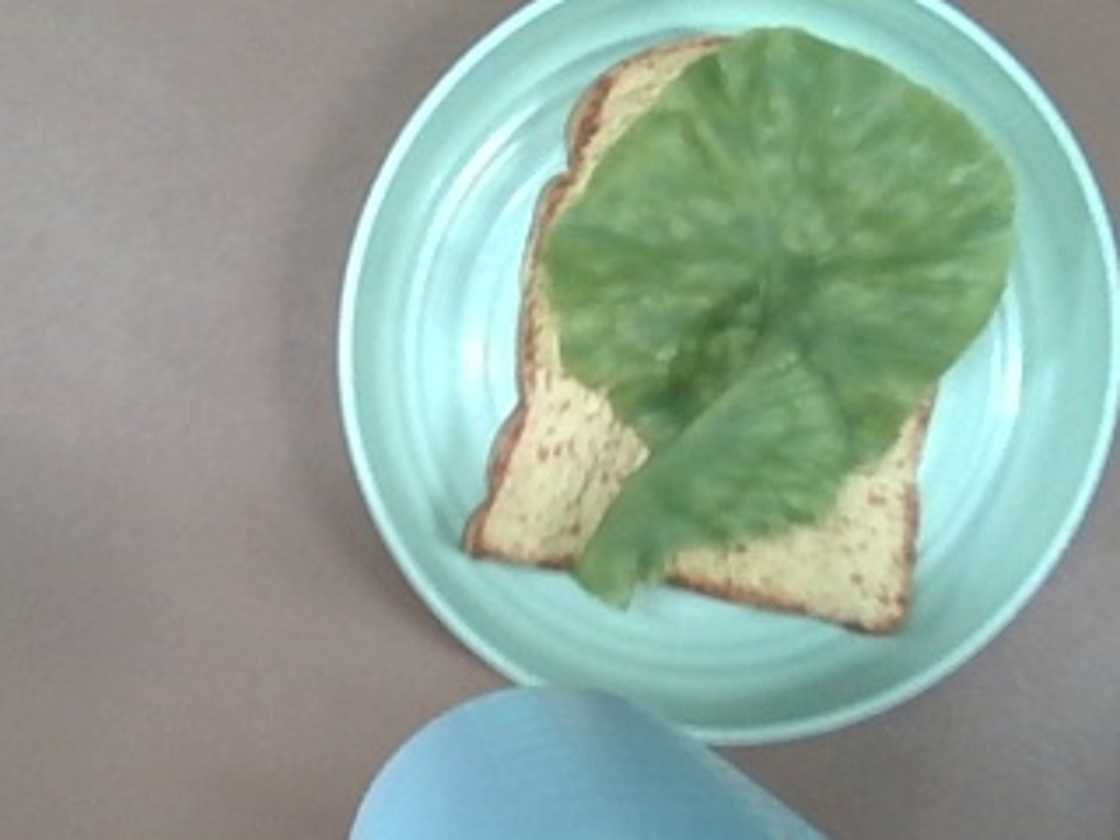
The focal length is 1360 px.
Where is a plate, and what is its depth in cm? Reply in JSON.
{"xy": [435, 274], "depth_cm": 34.9}
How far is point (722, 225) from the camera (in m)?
0.333
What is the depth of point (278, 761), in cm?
37.6
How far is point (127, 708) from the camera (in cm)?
37.3
